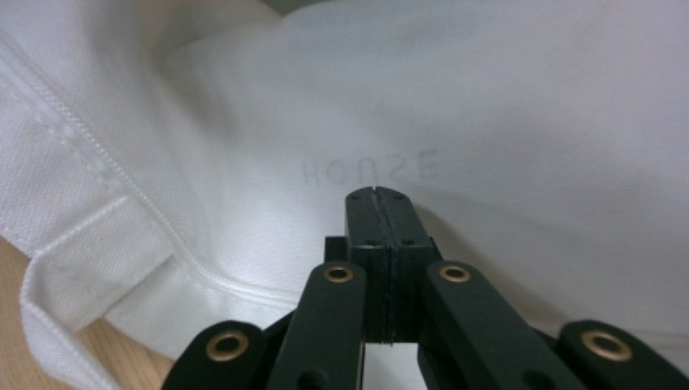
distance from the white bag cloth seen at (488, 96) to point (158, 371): 14.4 cm
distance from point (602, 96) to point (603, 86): 0.3 cm
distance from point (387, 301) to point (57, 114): 10.8 cm
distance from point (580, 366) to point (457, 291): 2.1 cm
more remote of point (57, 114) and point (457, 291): Point (57, 114)
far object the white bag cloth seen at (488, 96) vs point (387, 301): The white bag cloth seen at (488, 96)
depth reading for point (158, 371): 11.6 cm
